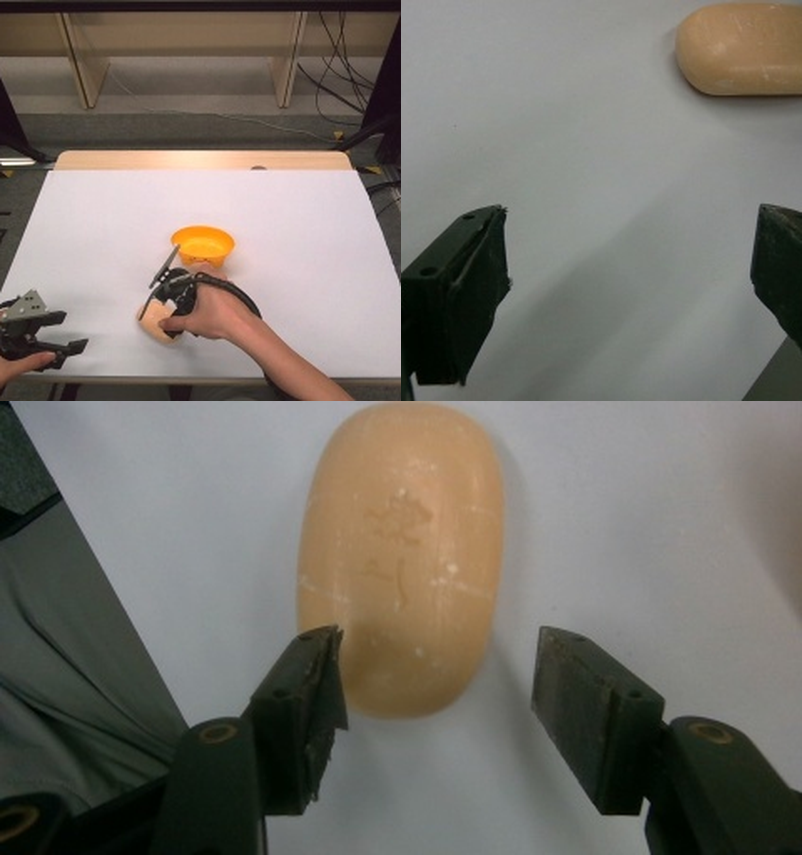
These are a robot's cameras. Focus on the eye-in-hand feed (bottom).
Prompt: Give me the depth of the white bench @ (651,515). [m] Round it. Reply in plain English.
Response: Relative to the camera, the white bench @ (651,515) sits at a depth of 0.13 m.

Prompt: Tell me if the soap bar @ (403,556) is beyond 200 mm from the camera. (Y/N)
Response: N

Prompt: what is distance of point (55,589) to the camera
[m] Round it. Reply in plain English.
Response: In this image, the depth of point (55,589) is roughly 0.21 m.

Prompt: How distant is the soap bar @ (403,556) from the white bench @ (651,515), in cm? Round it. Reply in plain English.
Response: The actual distance between the white bench @ (651,515) and the soap bar @ (403,556) is close to 8 cm.

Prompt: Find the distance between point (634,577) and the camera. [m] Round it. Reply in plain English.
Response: The distance from the camera to point (634,577) is 0.13 m.

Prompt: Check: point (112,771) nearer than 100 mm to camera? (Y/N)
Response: N

